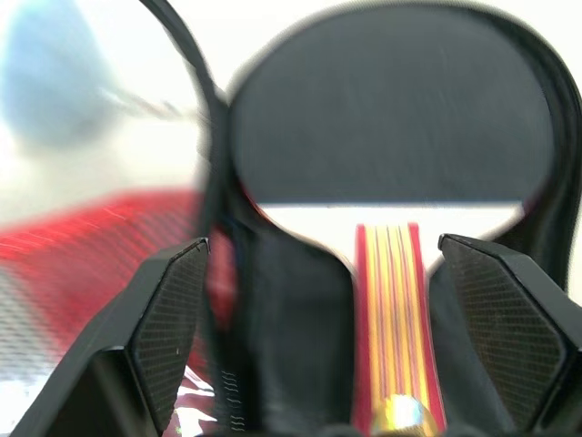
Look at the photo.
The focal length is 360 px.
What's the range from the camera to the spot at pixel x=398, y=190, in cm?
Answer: 18.6 cm
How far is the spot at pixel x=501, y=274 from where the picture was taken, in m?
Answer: 0.076 m
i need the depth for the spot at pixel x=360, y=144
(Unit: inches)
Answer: 7.9 in
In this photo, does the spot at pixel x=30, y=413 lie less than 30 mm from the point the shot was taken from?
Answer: no
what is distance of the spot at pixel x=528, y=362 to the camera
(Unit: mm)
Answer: 70 mm
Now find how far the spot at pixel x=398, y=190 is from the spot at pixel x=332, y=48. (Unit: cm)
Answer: 10.1 cm
